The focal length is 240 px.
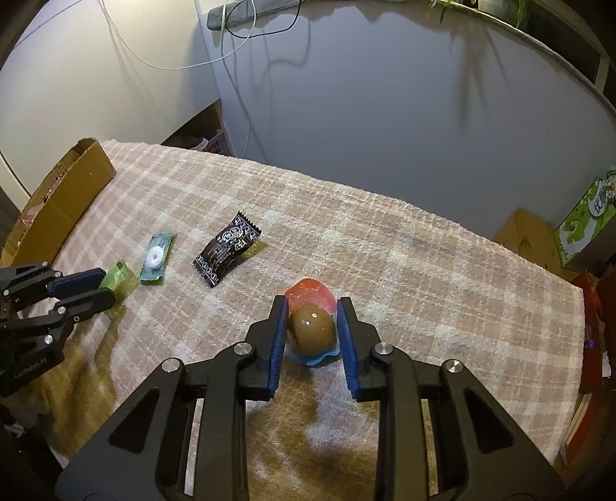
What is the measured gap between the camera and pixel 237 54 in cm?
49.0

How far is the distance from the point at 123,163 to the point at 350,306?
1.192 feet

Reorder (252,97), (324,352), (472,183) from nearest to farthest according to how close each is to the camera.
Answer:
1. (324,352)
2. (472,183)
3. (252,97)

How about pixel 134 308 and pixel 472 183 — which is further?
pixel 472 183

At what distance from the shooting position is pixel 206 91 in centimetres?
58.7

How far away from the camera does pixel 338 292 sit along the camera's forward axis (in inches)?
5.53

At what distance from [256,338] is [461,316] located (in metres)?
0.123

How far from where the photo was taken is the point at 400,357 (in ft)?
0.236

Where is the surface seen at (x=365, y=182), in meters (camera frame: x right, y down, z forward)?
(0.172, -0.186, 0.698)

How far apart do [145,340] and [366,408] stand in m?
0.151

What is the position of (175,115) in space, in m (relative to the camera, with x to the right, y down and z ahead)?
(-0.386, -0.369, 0.530)

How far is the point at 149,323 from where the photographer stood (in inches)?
5.35

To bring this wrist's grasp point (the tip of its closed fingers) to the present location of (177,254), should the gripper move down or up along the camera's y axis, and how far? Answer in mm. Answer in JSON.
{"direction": "up", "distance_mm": 28}

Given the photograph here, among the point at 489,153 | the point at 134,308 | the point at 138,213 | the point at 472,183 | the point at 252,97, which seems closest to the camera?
the point at 134,308

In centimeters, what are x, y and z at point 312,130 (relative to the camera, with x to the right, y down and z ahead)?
(0.8, -32.6, 63.0)

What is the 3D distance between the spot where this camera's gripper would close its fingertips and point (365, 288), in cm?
3.6

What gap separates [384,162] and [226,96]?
21.47 inches

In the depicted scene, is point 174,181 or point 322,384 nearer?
point 322,384

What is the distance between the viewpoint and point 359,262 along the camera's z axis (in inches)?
5.90

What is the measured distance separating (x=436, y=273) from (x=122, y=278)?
0.798ft

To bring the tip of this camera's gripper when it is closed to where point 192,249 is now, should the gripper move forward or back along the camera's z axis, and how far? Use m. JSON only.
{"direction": "forward", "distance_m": 0.037}

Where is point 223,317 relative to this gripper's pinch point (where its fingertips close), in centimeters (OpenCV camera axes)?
(-5.5, 1.0, 0.8)

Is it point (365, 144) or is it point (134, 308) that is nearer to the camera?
point (134, 308)

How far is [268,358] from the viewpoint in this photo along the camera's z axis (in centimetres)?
7.5

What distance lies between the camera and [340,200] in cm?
17.9

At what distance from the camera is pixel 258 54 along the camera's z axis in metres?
0.478

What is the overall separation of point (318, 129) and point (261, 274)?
1.905ft
